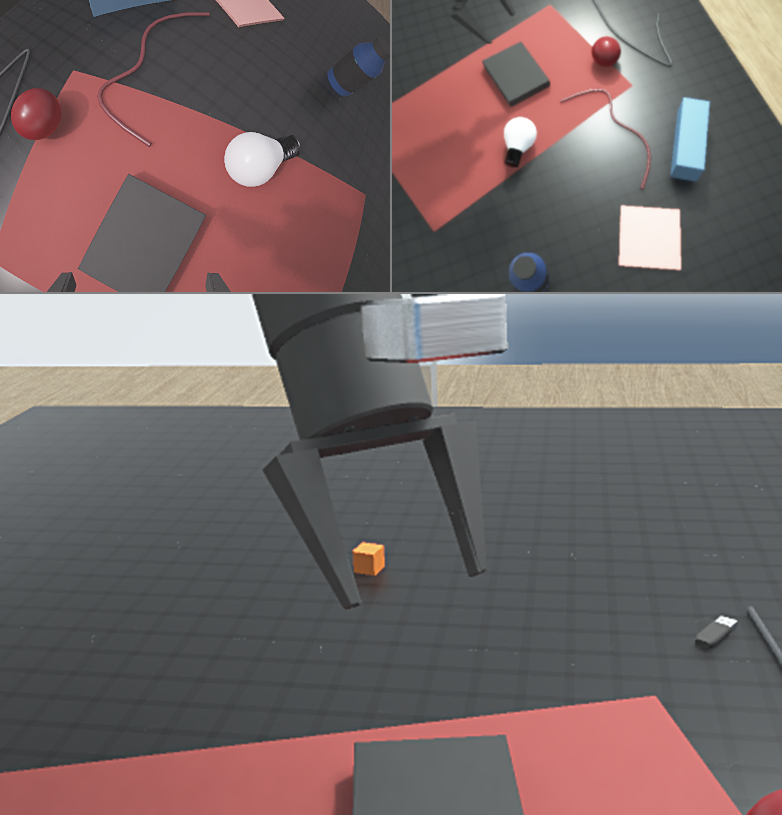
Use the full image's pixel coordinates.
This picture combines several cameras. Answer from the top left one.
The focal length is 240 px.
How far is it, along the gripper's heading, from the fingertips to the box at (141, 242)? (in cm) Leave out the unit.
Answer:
10.1
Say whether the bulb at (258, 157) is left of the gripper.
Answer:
No.
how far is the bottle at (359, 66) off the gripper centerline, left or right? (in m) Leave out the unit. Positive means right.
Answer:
0.281
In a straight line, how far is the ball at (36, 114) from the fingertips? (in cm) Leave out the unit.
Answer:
18.7
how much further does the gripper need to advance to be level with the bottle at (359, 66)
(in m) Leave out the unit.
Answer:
0.187
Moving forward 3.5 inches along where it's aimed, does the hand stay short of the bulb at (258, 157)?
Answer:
Yes.
